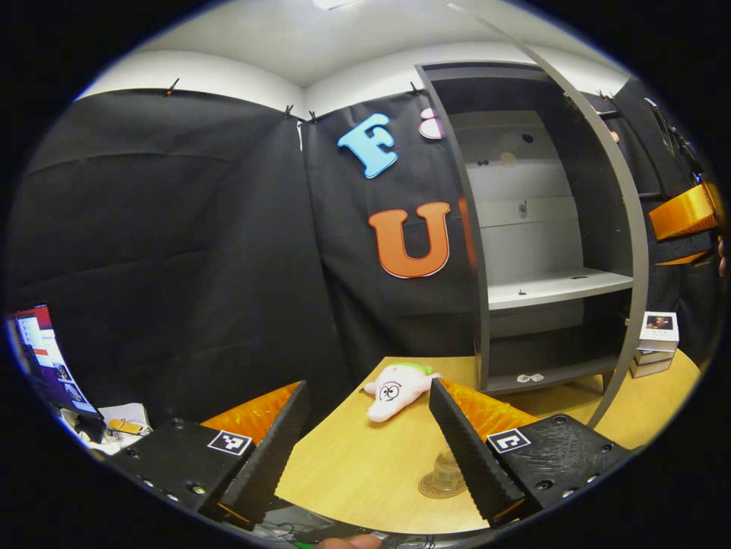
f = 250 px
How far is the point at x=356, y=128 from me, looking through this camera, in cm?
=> Around 88.8 centimetres
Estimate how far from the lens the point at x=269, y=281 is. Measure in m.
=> Around 0.777 metres
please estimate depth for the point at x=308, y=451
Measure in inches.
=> Around 15.3 inches
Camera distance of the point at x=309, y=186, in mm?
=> Around 971 millimetres
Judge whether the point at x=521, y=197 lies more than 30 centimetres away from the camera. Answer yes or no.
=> Yes
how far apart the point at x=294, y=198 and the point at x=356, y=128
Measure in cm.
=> Around 45.5 centimetres
